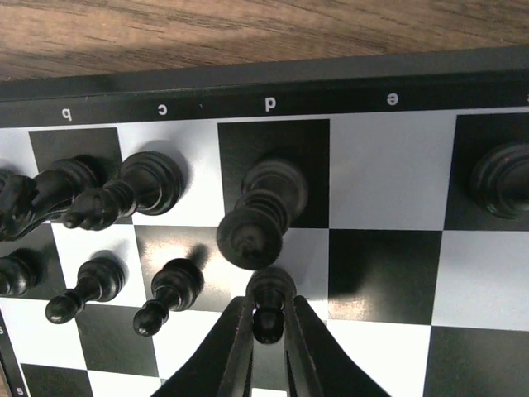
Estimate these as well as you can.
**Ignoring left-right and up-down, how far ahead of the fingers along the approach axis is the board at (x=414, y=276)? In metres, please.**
0.006 metres

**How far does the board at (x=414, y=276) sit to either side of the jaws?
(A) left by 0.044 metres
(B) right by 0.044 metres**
(B)

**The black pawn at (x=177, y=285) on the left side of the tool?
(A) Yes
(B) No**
(A)

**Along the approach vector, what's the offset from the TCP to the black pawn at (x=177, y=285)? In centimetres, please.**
0.9 centimetres

